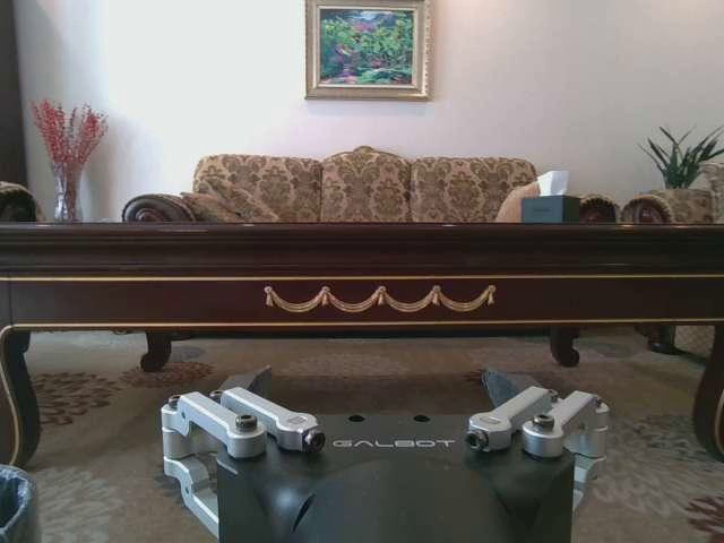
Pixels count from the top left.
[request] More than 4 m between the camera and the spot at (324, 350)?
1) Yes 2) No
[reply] 2
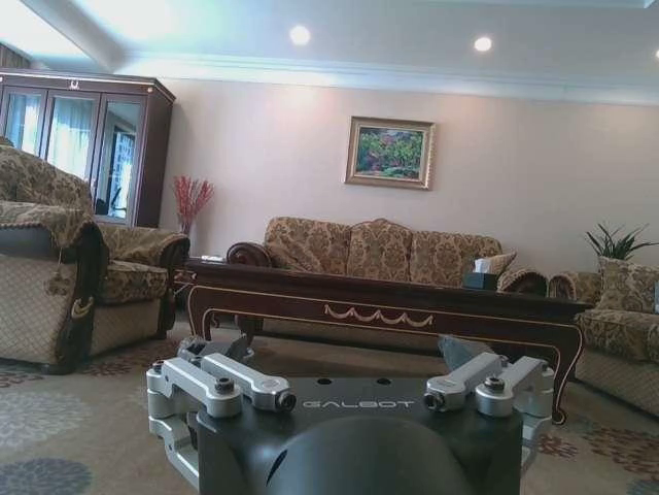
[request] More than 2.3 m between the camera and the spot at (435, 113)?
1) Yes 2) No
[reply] 1
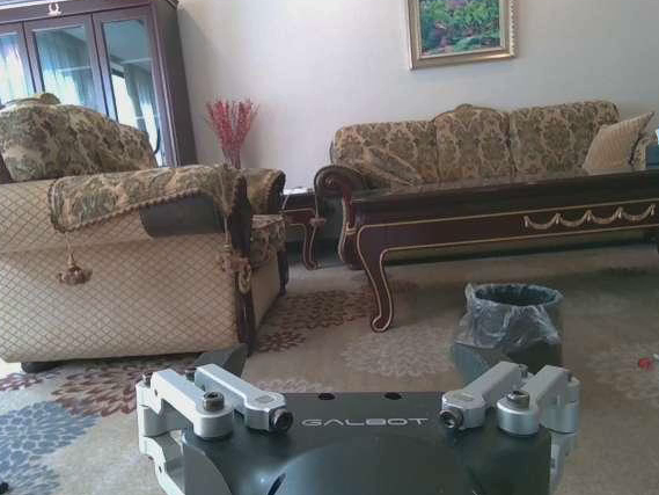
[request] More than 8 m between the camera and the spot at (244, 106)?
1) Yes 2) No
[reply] 2
